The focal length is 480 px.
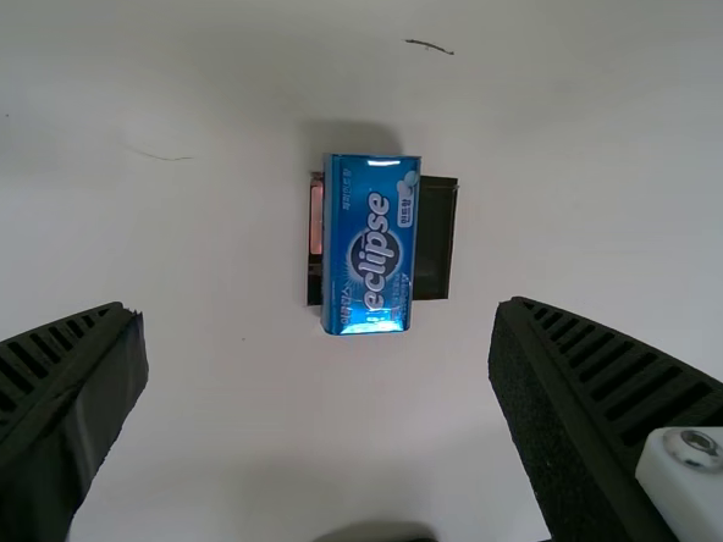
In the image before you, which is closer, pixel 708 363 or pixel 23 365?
pixel 23 365

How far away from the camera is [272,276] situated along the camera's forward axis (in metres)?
0.211

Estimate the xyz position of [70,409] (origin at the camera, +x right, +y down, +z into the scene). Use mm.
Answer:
(-49, 23, 78)

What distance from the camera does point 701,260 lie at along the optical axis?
0.926 ft

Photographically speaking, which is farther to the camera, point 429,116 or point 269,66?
point 429,116

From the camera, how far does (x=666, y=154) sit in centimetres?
25.8

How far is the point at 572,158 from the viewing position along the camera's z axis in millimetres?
242

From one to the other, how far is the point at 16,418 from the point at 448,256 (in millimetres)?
191

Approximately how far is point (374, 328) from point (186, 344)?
83 millimetres

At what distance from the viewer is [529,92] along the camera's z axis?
227 millimetres

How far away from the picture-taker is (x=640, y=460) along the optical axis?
0.067 metres

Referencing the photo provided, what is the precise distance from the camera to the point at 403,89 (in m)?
0.209

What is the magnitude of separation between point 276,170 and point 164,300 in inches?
2.87

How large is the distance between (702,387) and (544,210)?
17.6 cm

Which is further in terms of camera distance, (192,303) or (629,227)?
(629,227)

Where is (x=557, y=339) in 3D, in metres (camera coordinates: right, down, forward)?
(0.040, 0.014, 0.097)

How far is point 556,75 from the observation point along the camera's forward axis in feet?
0.752

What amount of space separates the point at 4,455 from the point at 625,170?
0.914 ft

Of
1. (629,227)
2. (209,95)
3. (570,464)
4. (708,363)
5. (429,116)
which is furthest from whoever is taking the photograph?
(708,363)

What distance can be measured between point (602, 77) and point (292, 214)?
0.168 metres

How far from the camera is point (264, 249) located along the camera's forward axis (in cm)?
20.7

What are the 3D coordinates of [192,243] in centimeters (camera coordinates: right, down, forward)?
(-7.1, -1.1, 19.8)

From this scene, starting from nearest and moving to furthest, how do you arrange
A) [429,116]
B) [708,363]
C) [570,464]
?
1. [570,464]
2. [429,116]
3. [708,363]
